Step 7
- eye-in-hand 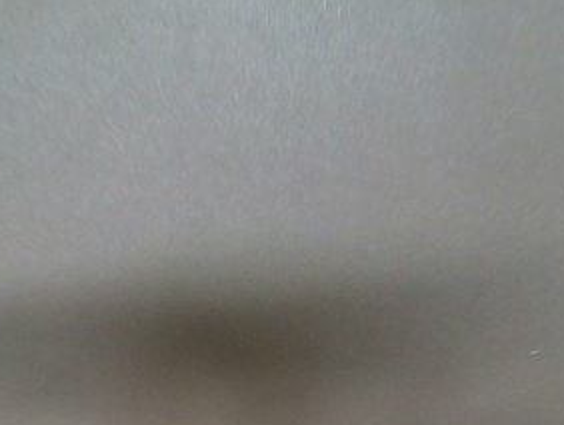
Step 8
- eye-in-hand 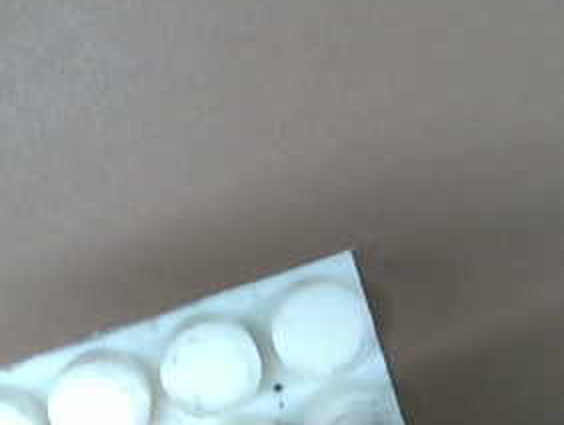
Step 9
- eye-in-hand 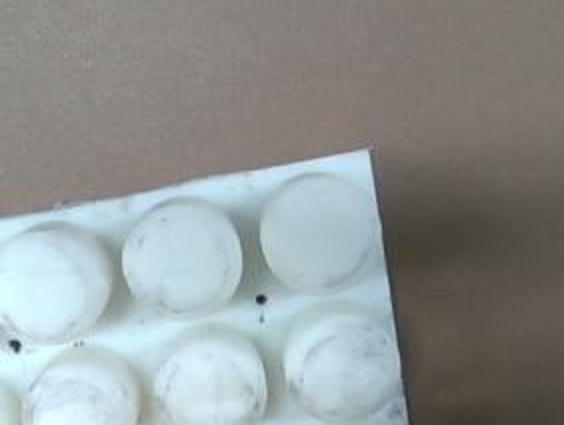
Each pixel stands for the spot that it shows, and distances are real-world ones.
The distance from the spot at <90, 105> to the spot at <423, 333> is 0.102m.
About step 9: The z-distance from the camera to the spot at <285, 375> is 0.188m.
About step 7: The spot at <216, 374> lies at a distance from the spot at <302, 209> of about 0.043m.
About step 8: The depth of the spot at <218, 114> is 0.222m.
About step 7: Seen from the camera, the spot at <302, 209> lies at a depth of 0.182m.
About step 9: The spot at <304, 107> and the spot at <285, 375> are 0.065m apart.
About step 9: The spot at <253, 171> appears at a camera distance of 0.195m.
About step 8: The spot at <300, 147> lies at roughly 0.225m from the camera.
